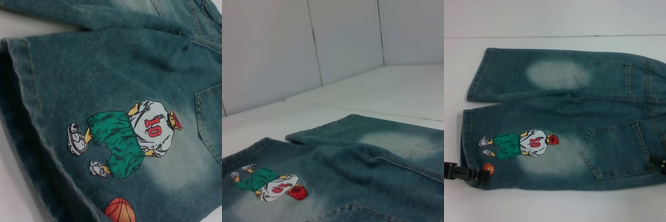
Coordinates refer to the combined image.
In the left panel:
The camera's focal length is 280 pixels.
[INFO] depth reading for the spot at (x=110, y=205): 210 mm
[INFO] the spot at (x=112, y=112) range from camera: 251 mm
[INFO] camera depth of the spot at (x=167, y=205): 254 mm
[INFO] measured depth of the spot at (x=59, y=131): 204 mm
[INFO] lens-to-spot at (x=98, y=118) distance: 236 mm
